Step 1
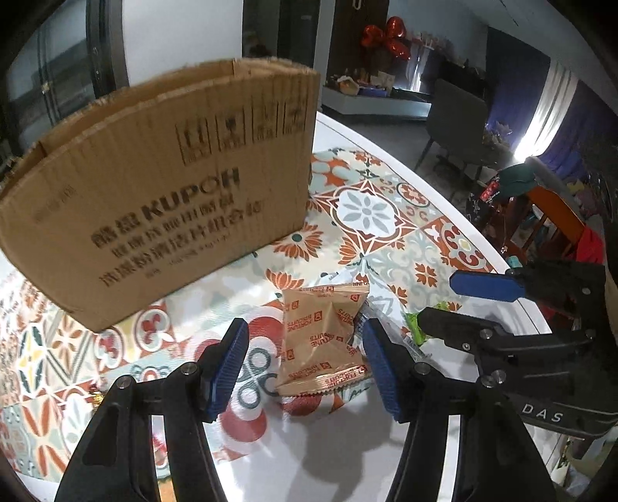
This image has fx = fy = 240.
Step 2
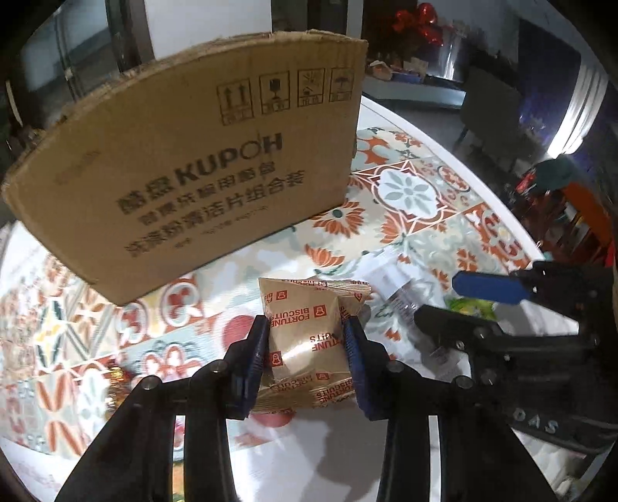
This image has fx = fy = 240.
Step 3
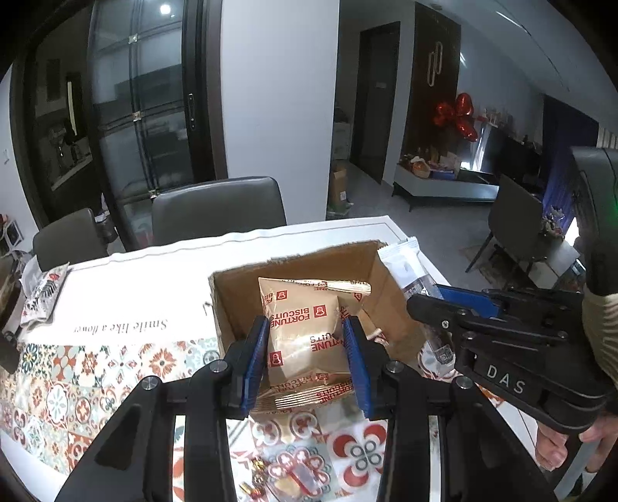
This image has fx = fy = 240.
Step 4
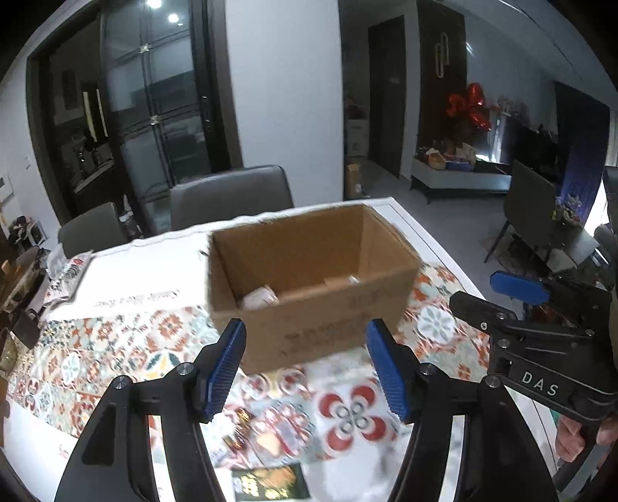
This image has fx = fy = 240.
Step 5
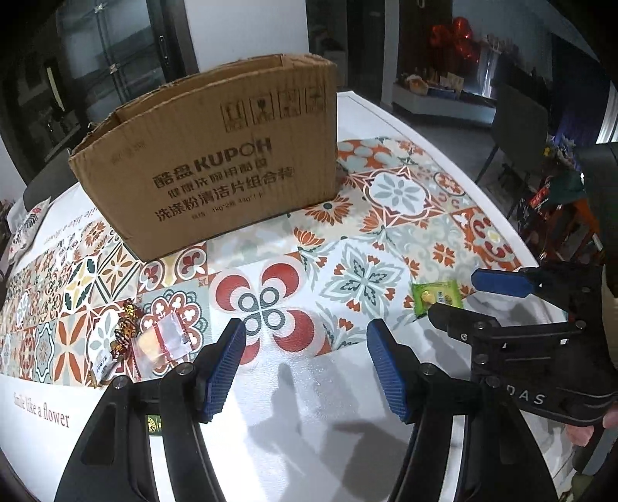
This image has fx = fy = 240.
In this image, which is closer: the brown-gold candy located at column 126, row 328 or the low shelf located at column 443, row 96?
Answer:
the brown-gold candy
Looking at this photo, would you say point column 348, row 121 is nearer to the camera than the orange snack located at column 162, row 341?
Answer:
nope
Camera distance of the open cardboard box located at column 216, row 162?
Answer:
17.4 cm
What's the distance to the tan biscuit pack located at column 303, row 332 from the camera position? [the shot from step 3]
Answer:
10.8 cm
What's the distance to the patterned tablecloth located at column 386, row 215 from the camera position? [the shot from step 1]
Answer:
26.8 cm
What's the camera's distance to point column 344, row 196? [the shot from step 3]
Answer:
155.6 cm
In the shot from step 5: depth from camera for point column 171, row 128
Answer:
13.3 cm
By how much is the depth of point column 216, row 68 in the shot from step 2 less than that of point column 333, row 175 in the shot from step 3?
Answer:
135.3 cm
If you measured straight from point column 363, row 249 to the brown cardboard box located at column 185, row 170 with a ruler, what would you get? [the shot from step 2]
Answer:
15.0 cm
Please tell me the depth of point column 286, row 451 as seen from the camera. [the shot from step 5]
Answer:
13.1 cm
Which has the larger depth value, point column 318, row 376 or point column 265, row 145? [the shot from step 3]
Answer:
point column 265, row 145
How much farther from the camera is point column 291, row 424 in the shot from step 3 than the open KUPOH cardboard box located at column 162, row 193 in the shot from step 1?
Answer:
15.6 cm
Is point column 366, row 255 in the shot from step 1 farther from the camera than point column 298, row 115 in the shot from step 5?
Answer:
yep
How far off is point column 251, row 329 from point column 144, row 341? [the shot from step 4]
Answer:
28.5 cm
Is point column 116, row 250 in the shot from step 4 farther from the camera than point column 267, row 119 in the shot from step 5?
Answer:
yep
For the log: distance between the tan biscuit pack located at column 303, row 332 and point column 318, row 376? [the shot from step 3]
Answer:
2.2 cm
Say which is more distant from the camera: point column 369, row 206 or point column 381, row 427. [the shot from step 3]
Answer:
point column 369, row 206
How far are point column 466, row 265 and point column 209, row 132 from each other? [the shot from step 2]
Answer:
23.3 cm
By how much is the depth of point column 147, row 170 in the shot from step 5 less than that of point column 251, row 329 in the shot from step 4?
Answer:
7.8 cm
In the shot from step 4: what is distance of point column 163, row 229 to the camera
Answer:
155.5 cm
